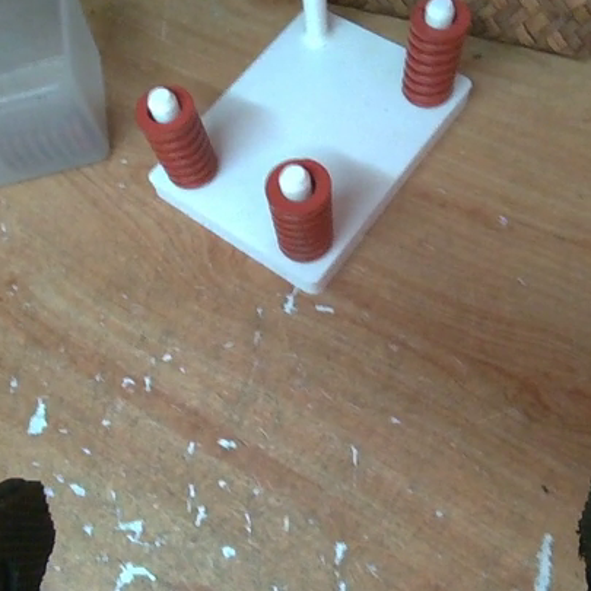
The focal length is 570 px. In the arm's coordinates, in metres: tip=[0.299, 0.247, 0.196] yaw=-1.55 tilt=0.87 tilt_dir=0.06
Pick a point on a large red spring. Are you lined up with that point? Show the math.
Large red spring: at (434, 54)
Where the gripper would land if lowered vertically: (341, 533)
Gap right in the picture ~ 0.055 m
Gap up in the picture ~ 0.228 m
Picture right, in the arm's axes = (cos(yaw), sin(yaw)) = (cos(-1.55), sin(-1.55)) = (0.021, -1.000)
Picture up, in the arm's axes = (-sin(yaw), cos(yaw)) = (1.000, 0.021)
Move = gap right * picture right + gap up * picture up = 0.055 * (0.021, -1.000) + 0.228 * (1.000, 0.021) = (0.229, -0.050) m
Goal = tip + move = (0.299, 0.247) + (0.229, -0.050) = (0.528, 0.197) m
Distance to move = sqrt(0.229**2 + (-0.050)**2) = 0.234 m
Lined up (within 0.02 m)? 0.234 >= 0.02, so no
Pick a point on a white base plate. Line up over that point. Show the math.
White base plate: at (330, 105)
Where the gripper would land if lowered vertically: (341, 533)
Gap right in the picture ~ -0.001 m
Gap up in the picture ~ 0.233 m
Picture right, in the arm's axes = (cos(yaw), sin(yaw)) = (cos(-1.55), sin(-1.55)) = (0.021, -1.000)
Picture up, in the arm's axes = (-sin(yaw), cos(yaw)) = (1.000, 0.021)
Move = gap right * picture right + gap up * picture up = -0.001 * (0.021, -1.000) + 0.233 * (1.000, 0.021) = (0.233, 0.006) m
Goal = tip + move = (0.299, 0.247) + (0.233, 0.006) = (0.532, 0.253) m
Distance to move = sqrt(0.233**2 + 0.006**2) = 0.233 m
Lined up before the move (within 0.02 m)? 0.233 >= 0.02, so no
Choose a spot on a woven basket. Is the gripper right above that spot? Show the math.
Woven basket: at (550, 5)
Where the gripper would land if lowered vertically: (341, 533)
Gap right in the picture ~ 0.123 m
Gap up in the picture ~ 0.269 m
Picture right, in the arm's axes = (cos(yaw), sin(yaw)) = (cos(-1.55), sin(-1.55)) = (0.021, -1.000)
Picture up, in the arm's axes = (-sin(yaw), cos(yaw)) = (1.000, 0.021)
Move = gap right * picture right + gap up * picture up = 0.123 * (0.021, -1.000) + 0.269 * (1.000, 0.021) = (0.272, -0.117) m
Goal = tip + move = (0.299, 0.247) + (0.272, -0.117) = (0.571, 0.130) m
Distance to move = sqrt(0.272**2 + (-0.117)**2) = 0.296 m
Lined up (within 0.02 m)? 0.296 >= 0.02, so no
